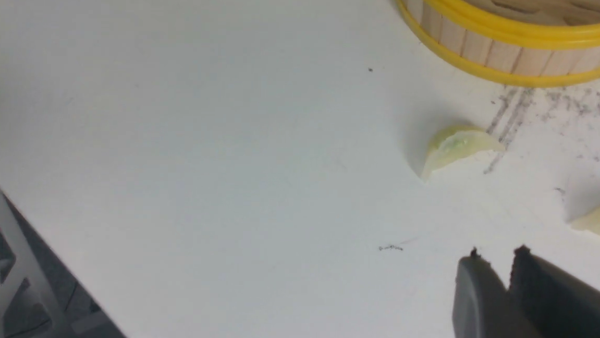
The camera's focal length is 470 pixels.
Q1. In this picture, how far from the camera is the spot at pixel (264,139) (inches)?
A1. about 14.8 in

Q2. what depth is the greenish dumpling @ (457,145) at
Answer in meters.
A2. about 0.325 m

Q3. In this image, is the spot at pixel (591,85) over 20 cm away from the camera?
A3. yes

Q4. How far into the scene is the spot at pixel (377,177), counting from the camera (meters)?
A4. about 0.350 m

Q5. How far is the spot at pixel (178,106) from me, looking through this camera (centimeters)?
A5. about 40.1 cm

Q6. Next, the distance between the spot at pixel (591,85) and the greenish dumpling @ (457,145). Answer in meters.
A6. about 0.110 m

